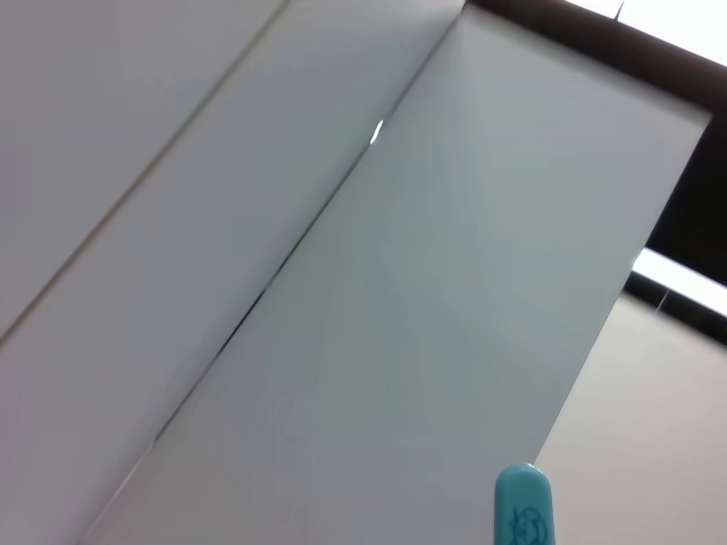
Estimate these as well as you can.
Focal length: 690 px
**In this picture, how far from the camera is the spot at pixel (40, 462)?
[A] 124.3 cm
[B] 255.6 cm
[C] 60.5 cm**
C

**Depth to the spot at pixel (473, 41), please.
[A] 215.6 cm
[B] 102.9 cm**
B

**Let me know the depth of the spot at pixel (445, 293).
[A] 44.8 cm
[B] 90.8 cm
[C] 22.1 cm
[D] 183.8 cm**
B

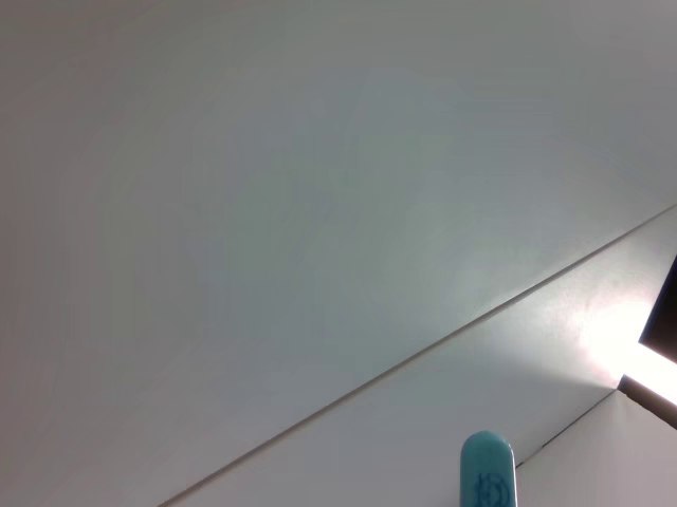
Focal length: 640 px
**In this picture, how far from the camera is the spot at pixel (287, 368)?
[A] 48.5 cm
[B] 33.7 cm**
A

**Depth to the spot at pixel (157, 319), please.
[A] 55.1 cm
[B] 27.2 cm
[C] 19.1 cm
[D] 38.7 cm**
D

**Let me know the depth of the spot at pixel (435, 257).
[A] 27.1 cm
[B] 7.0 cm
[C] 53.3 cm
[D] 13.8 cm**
C

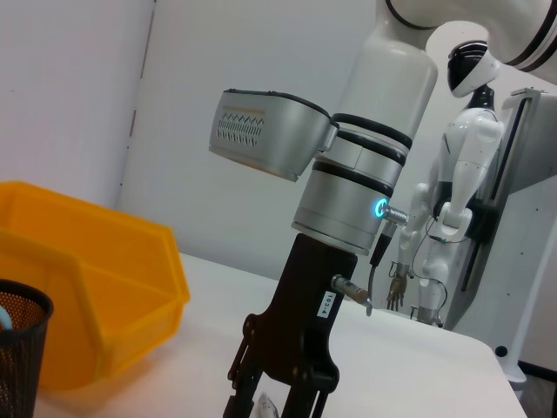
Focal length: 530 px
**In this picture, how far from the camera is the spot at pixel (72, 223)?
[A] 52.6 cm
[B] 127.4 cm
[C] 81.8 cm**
A

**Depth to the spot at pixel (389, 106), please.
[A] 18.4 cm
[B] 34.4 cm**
B

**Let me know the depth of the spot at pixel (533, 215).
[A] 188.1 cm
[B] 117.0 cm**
A

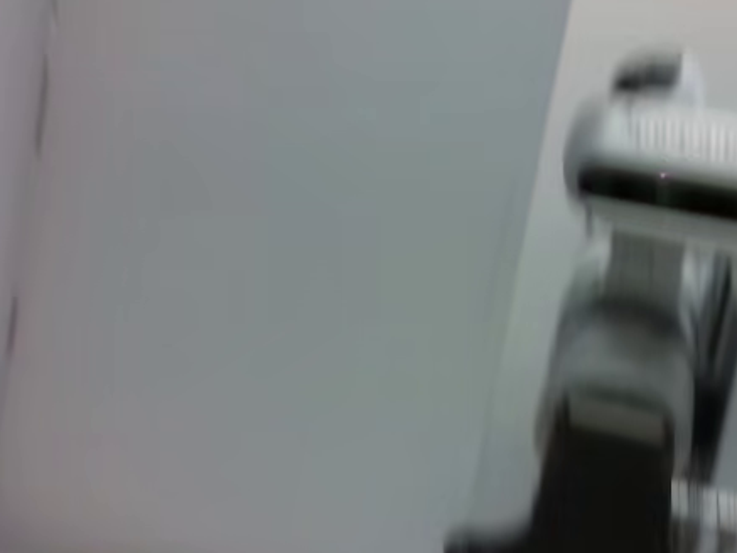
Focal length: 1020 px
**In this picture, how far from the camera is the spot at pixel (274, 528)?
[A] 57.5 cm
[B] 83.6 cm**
B

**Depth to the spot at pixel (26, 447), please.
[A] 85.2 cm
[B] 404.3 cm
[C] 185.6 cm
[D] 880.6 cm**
A

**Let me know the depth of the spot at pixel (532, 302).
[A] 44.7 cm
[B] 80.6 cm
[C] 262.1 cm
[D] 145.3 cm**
C

